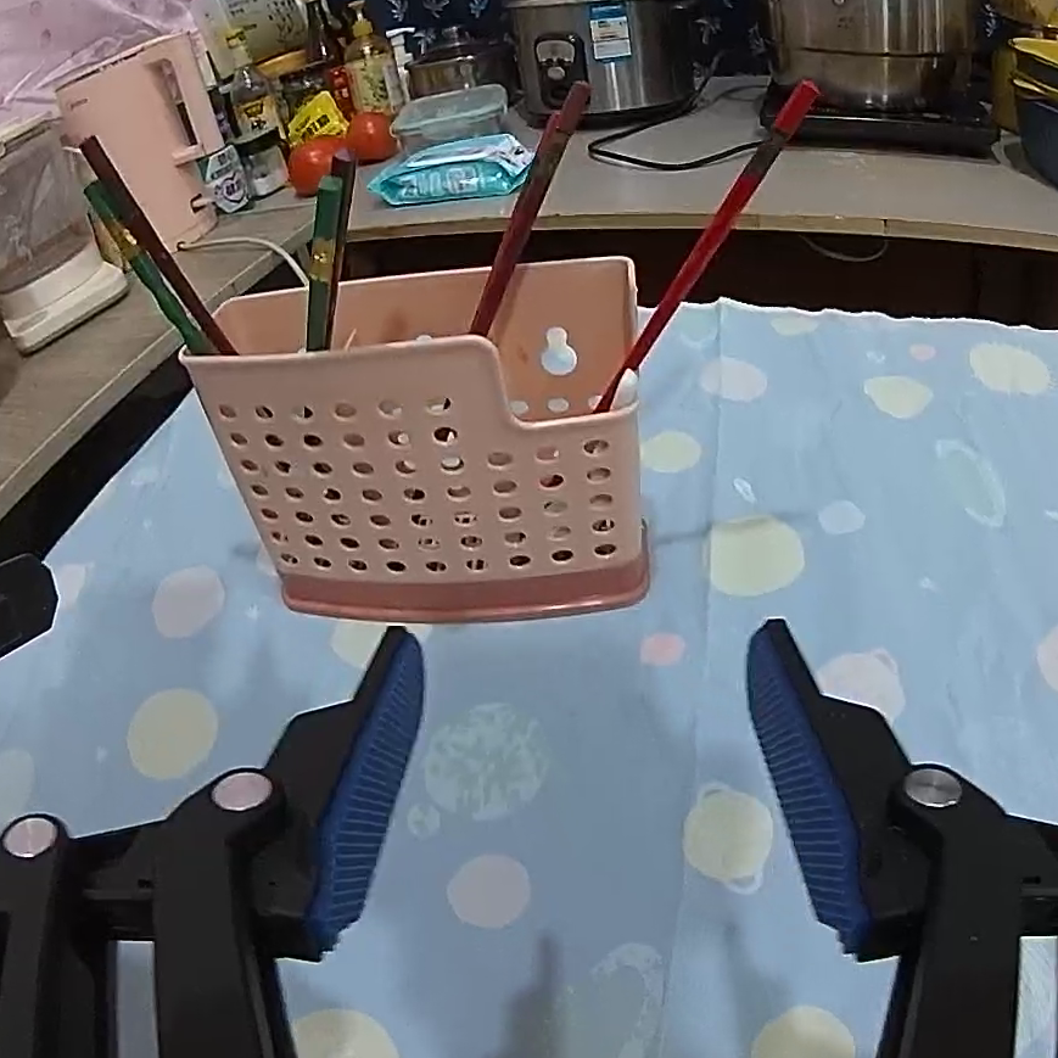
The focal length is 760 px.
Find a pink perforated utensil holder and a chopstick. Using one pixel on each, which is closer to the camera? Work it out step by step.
Pink perforated utensil holder: pixel (421, 470), depth ~ 29.7 cm
Chopstick: pixel (800, 102), depth ~ 23.4 cm
Depths: 23.4 < 29.7
Closer: chopstick
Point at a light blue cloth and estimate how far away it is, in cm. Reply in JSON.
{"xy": [583, 981], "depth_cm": 21.0}
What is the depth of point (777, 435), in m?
0.426
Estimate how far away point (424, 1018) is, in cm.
20.2
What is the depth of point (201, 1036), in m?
0.041
